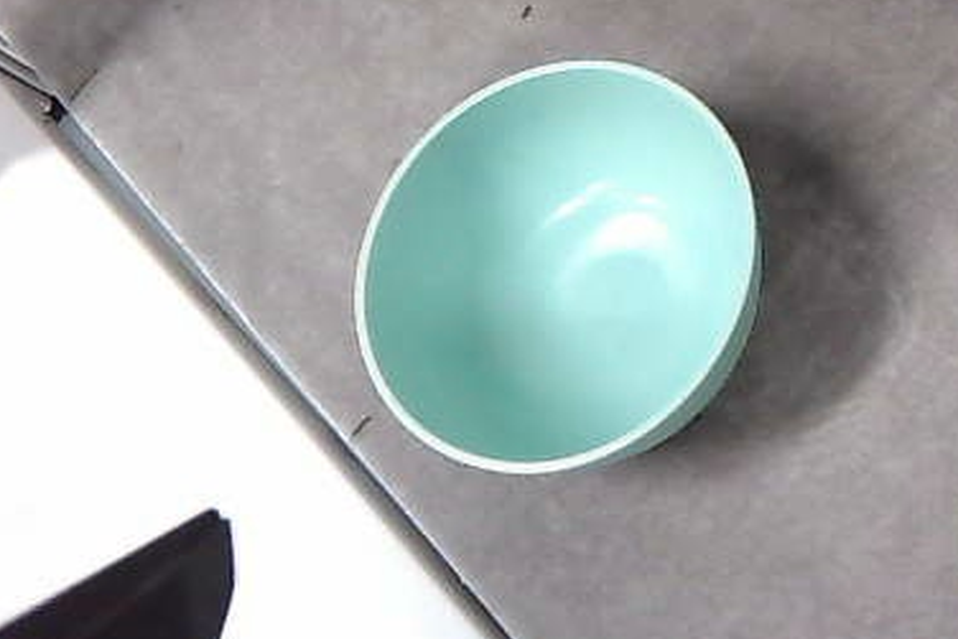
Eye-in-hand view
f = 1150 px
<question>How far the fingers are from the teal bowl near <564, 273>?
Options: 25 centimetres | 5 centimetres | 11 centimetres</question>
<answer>25 centimetres</answer>
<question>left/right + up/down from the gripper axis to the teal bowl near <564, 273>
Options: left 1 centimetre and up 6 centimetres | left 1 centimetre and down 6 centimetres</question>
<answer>left 1 centimetre and down 6 centimetres</answer>
